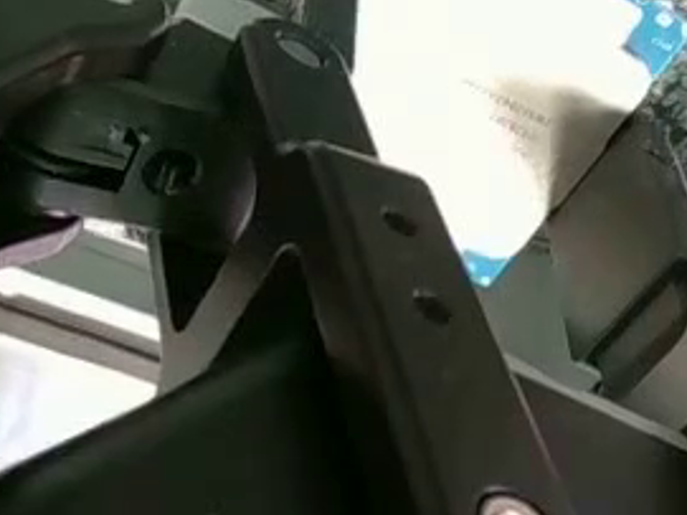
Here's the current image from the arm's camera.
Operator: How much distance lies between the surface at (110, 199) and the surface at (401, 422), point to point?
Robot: 0.053 meters
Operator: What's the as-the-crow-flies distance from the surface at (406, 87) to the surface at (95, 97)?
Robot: 0.057 meters
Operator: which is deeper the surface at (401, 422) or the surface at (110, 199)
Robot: the surface at (110, 199)
